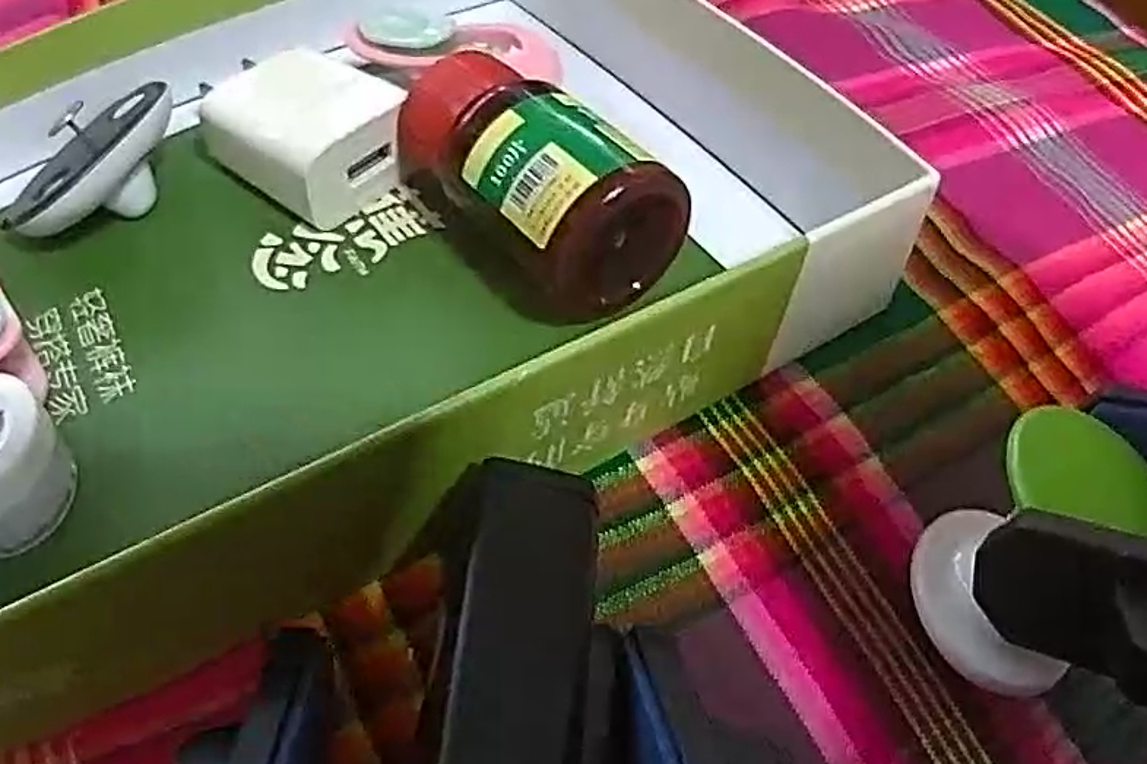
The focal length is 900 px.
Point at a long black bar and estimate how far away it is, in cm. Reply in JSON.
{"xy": [507, 685], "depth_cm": 10.0}
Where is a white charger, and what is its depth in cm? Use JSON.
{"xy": [303, 130], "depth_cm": 17.1}
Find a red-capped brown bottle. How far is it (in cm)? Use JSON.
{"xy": [544, 203], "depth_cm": 14.6}
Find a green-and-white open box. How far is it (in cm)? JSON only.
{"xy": [208, 539], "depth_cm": 10.4}
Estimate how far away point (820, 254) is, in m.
0.133
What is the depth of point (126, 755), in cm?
12.0
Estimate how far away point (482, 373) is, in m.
0.158
